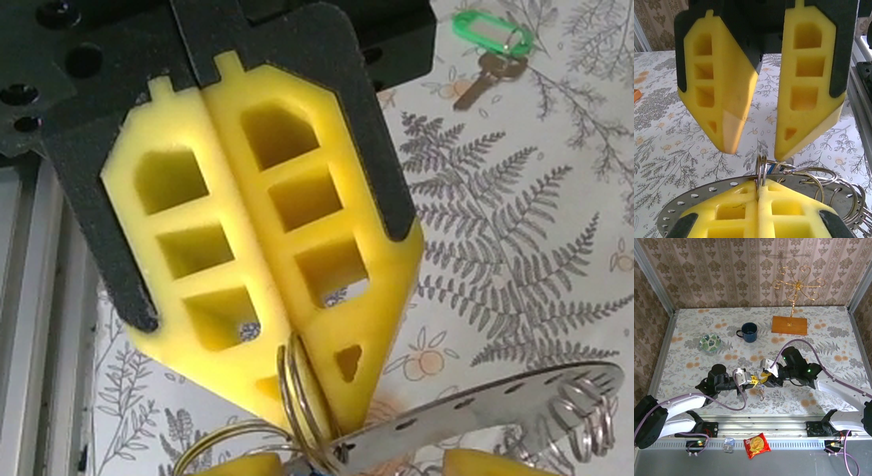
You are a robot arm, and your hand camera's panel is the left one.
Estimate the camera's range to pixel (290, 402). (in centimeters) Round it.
approximately 10 cm
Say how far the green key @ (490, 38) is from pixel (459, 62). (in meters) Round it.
approximately 0.03 m
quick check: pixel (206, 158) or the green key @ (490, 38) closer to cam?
pixel (206, 158)
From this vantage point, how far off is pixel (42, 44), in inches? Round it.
approximately 4 in
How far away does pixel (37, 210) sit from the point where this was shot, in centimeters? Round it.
approximately 32 cm
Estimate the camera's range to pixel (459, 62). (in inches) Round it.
approximately 13 in
